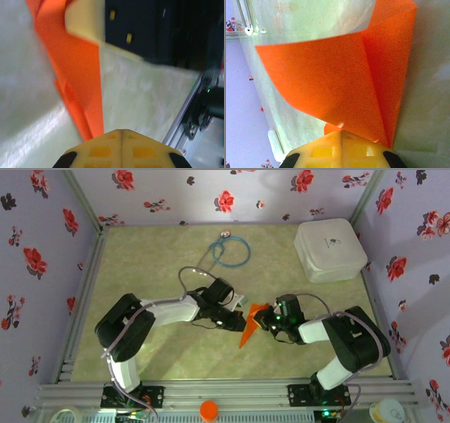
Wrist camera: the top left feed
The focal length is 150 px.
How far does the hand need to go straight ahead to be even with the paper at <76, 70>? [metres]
About 0.042 m
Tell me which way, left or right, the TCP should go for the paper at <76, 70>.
Left
